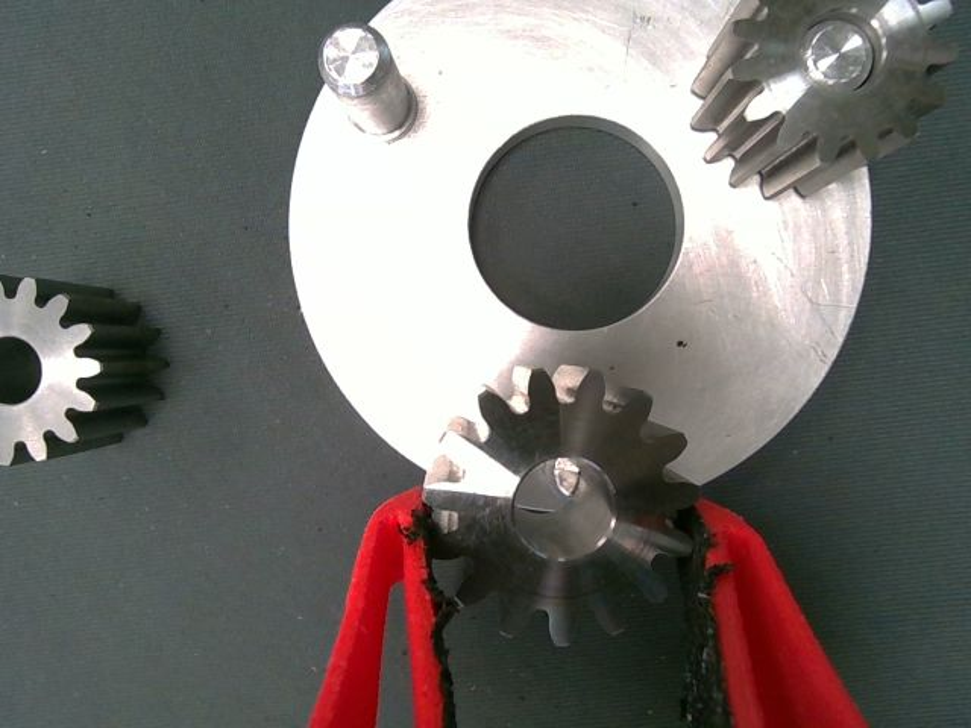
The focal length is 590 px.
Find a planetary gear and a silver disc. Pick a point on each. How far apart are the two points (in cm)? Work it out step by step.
Planetary gear: at (76, 363), depth ≈ 12.6 cm
Silver disc: at (739, 334), depth ≈ 13.7 cm
Gap in the image plane ≈ 14.7 cm
Depth gap = 13.7 - 12.6 = 1.1 cm
Total distance = sqrt(gap in the image plane^2 + depth gap^2) = sqrt(14.7^2 + 1.1^2) = 14.7 cm
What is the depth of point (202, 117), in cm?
14.7
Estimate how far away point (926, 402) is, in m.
0.14
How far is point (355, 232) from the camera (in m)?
0.14
